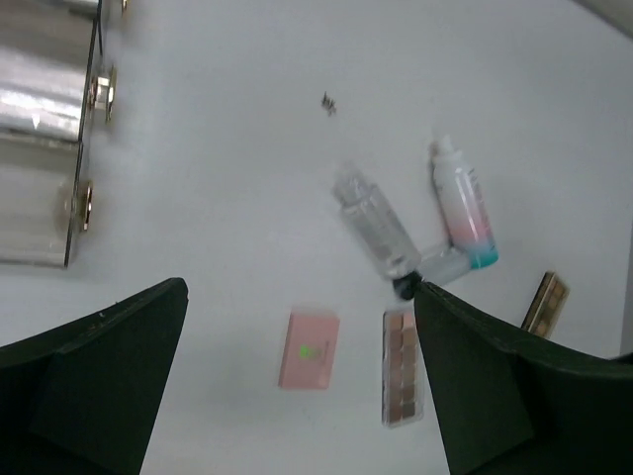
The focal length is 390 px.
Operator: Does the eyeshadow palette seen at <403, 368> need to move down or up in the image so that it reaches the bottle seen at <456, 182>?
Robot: Up
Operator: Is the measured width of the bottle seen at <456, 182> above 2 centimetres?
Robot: Yes
